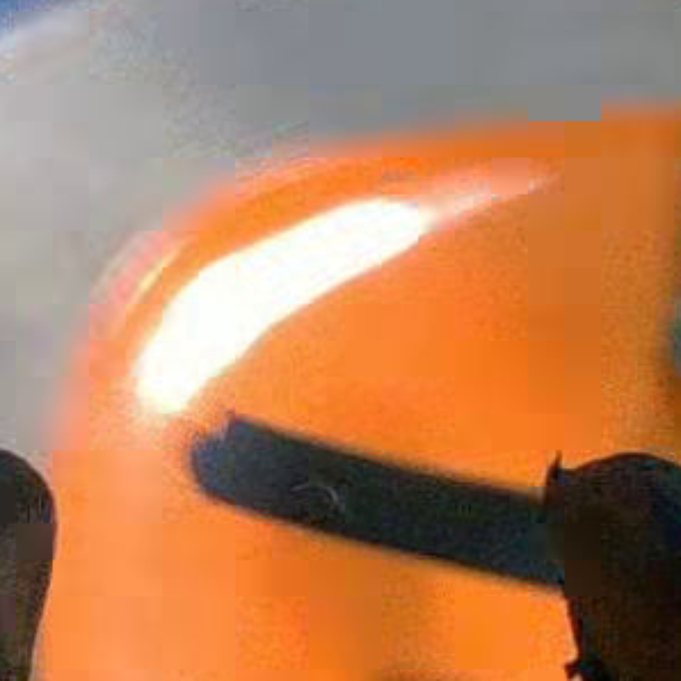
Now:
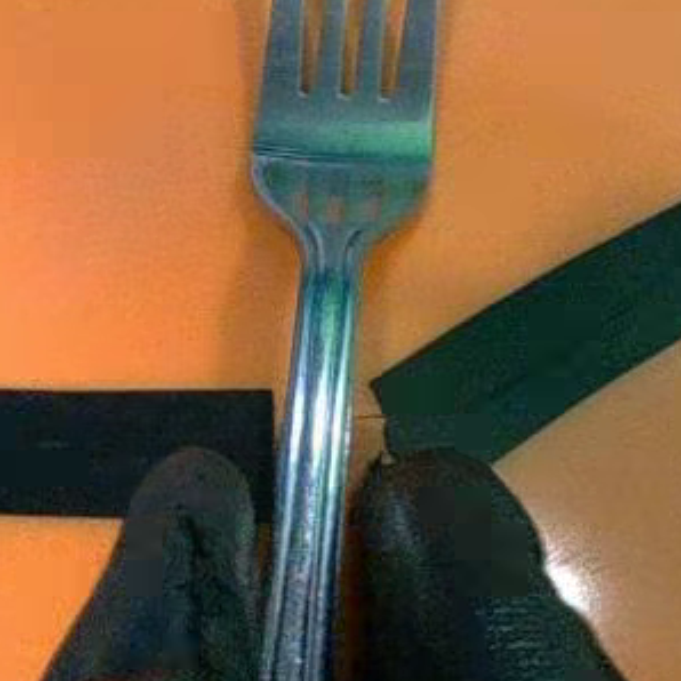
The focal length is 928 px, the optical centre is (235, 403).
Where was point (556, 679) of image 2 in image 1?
on the gripper
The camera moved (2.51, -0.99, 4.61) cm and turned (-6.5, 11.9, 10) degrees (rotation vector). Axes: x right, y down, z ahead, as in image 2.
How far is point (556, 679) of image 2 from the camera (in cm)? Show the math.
Same point in image 1: it moves with the camera, so can't triangulate
Depth by eye ≈ 6.2 cm
